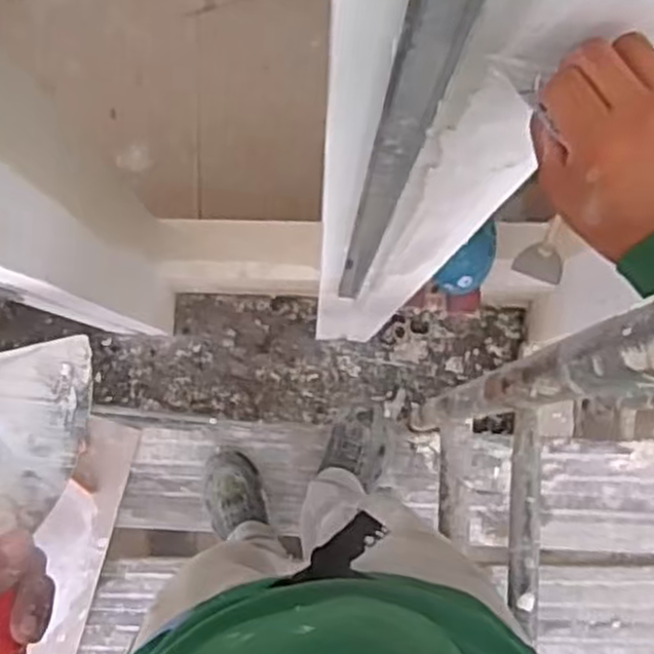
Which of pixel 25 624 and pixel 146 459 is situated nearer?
pixel 25 624

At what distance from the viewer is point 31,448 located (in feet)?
1.34

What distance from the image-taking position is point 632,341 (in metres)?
0.40

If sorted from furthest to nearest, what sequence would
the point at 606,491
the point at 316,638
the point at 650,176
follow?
the point at 606,491, the point at 650,176, the point at 316,638

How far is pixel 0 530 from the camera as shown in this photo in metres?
0.40

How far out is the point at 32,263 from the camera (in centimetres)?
155.5

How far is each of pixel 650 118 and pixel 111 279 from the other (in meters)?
2.37

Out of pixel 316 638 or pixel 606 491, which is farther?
pixel 606 491

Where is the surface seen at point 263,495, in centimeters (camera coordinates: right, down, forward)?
(-12.4, 32.5, 149.1)

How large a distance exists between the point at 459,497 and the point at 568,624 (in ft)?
1.94

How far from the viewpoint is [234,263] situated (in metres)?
2.77

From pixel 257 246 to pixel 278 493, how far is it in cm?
142.3

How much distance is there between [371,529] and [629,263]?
22.2 centimetres

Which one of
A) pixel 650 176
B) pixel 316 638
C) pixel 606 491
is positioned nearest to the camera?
pixel 316 638

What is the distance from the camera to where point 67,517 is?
57.43 inches

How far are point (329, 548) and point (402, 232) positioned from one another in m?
0.59

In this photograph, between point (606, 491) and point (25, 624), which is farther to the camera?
point (606, 491)

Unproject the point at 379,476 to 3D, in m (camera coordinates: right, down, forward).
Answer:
(0.093, 0.280, 1.462)

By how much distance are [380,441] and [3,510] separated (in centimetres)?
110.4

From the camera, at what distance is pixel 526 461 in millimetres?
690

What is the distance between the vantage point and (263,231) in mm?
2753

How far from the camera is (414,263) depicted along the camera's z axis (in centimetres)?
127.7

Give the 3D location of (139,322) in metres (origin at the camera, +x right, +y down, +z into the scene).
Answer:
(-0.682, -0.008, 2.833)
